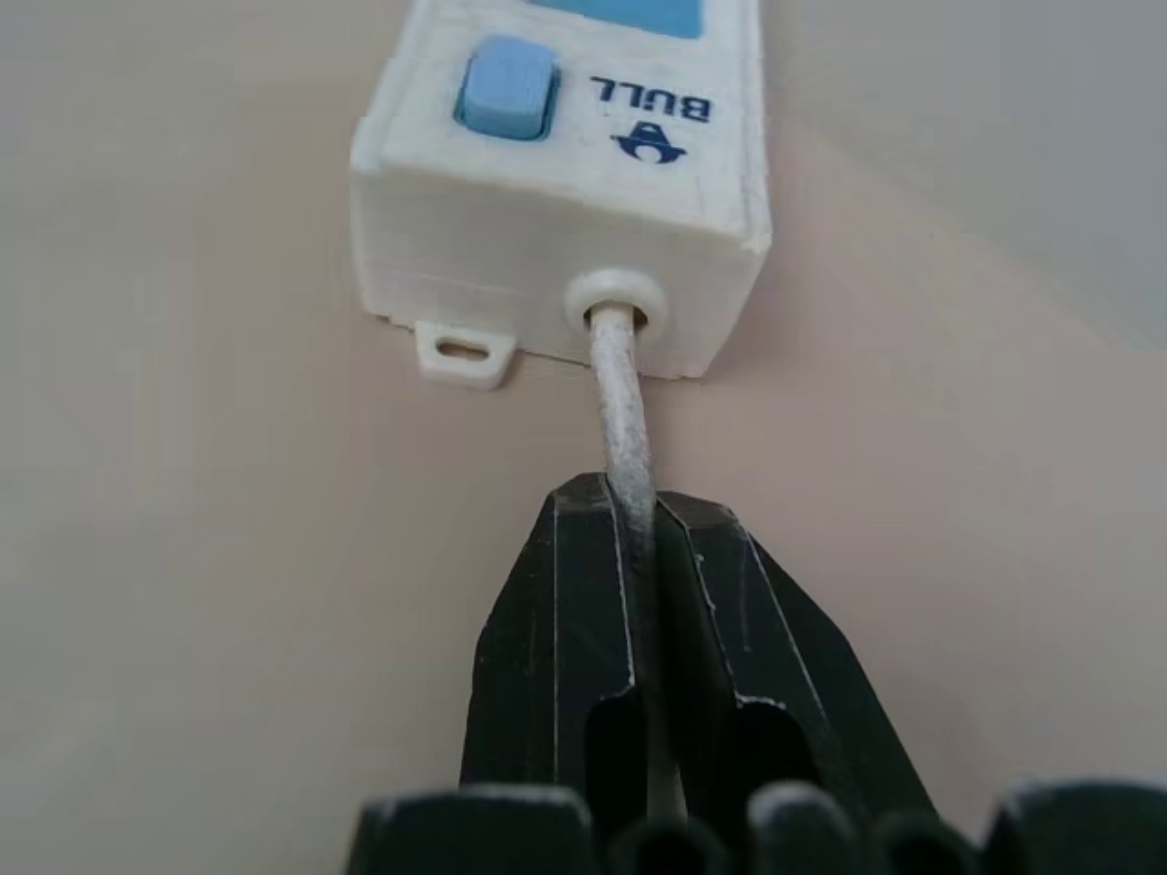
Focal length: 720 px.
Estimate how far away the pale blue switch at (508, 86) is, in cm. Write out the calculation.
Actual span ≈ 1.4 cm
Endpoints: (501, 135), (517, 38)
Span in pixels = √((517 − 501)² + (135 − 38)²) = 98 px
Depth = focal length × actual span ÷ span in pixels = 720 × 1.4 ÷ 98 = 10.3 cm
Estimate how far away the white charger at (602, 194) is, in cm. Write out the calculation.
Actual span ≈ 6.4 cm
Endpoints: (352, 194), (766, 194)
Span in pixels = 766 − 352 = 414 px
Depth = focal length × actual span ÷ span in pixels = 720 × 6.4 ÷ 414 = 11.1 cm
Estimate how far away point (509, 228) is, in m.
0.109
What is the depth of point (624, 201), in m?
0.107
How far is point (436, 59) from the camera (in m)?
0.104
